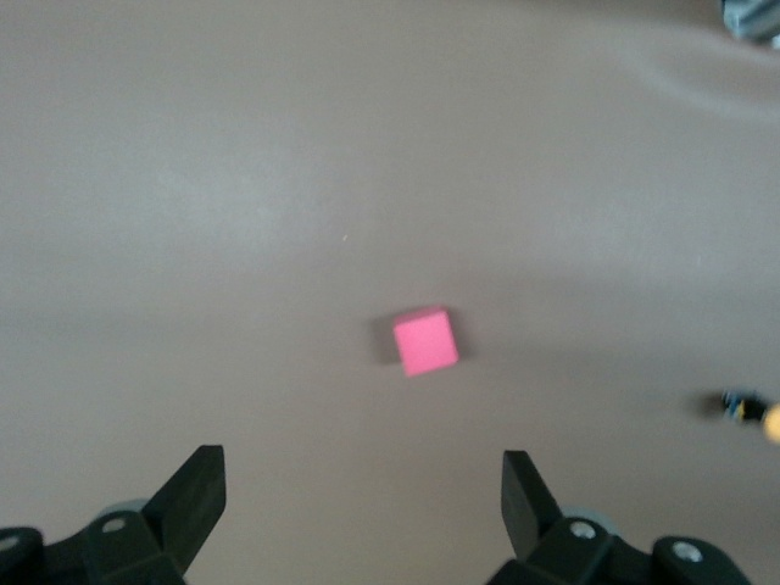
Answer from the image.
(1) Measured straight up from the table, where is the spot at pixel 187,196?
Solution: 0 millimeters
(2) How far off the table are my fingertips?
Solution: 421 millimeters
